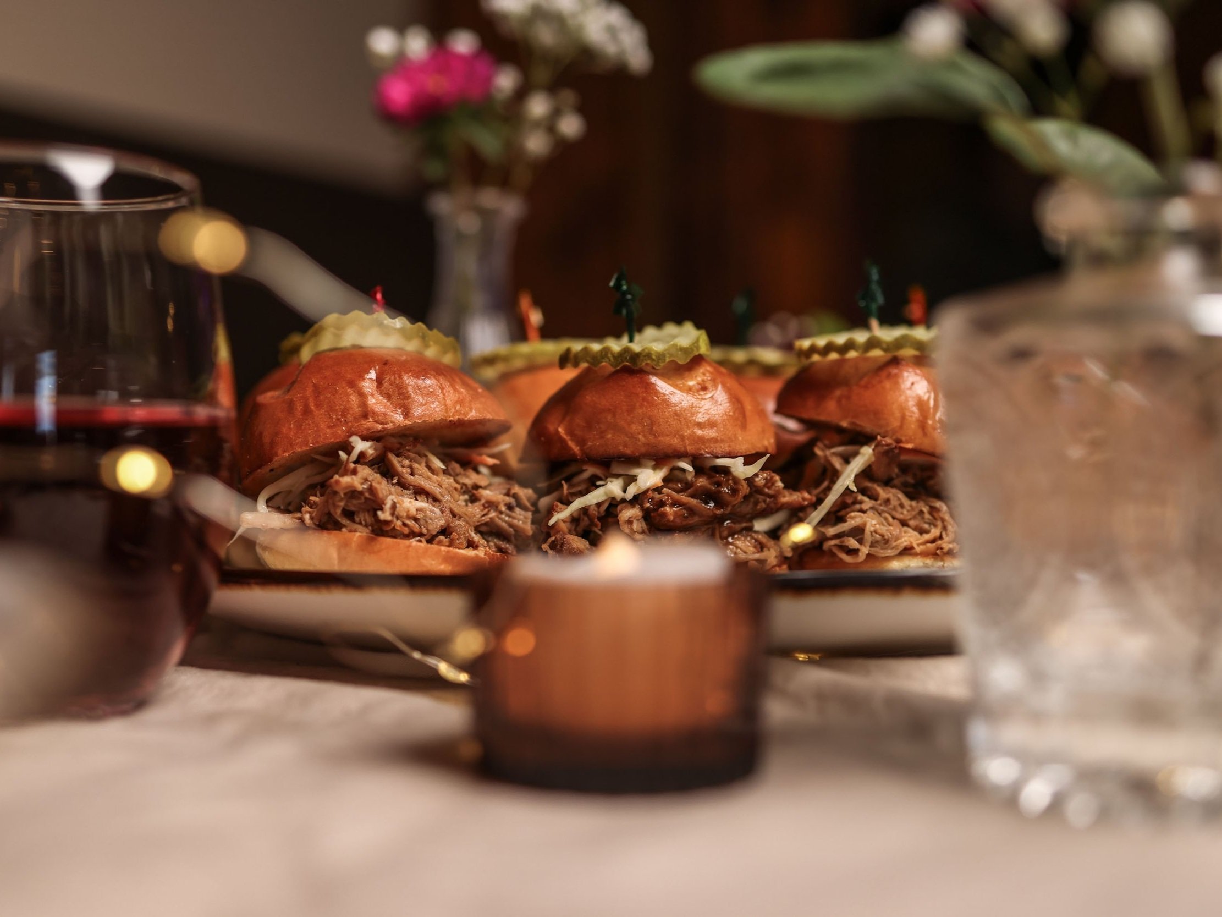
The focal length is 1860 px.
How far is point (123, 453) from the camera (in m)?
0.430
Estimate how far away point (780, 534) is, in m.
0.595
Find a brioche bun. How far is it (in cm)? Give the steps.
Location: (347, 549)
Edges: (240, 539), (506, 559)
Span in the image = sqrt((506 - 240)^2 + (559 - 539)^2) = 267 px
True span: about 7.9 cm
Depth = focal length * true span / span in the image = 1860 * 7.9 / 267 = 55.0 cm
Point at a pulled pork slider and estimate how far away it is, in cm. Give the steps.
Location: (379, 456)
Edges: (252, 397), (530, 530)
Span in the image = sqrt((530 - 252)^2 + (530 - 397)^2) = 308 px
True span: about 9.4 cm
Depth = focal length * true span / span in the image = 1860 * 9.4 / 308 = 56.8 cm
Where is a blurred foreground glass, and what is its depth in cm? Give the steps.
Location: (622, 670)
Edges: (475, 695), (761, 646)
Span in the image = sqrt((761 - 475)^2 + (695 - 646)^2) = 290 px
True span: about 6.1 cm
Depth = focal length * true span / span in the image = 1860 * 6.1 / 290 = 39.1 cm
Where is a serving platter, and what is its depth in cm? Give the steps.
Location: (449, 600)
Edges: (216, 607), (956, 613)
Span in the image = sqrt((956 - 216)^2 + (613 - 607)^2) = 740 px
True span: about 19.4 cm
Depth = focal length * true span / span in the image = 1860 * 19.4 / 740 = 48.8 cm
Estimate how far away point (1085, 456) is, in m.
0.390
